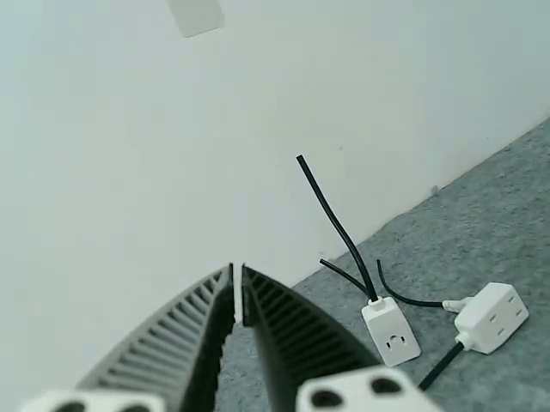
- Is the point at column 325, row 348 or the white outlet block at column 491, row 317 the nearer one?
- the point at column 325, row 348
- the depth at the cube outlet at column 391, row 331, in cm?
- about 30.0 cm
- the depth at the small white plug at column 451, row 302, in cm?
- about 32.5 cm
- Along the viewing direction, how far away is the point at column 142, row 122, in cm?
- about 44.3 cm
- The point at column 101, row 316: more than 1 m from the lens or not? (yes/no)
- no
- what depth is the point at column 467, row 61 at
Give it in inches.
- about 22.4 in
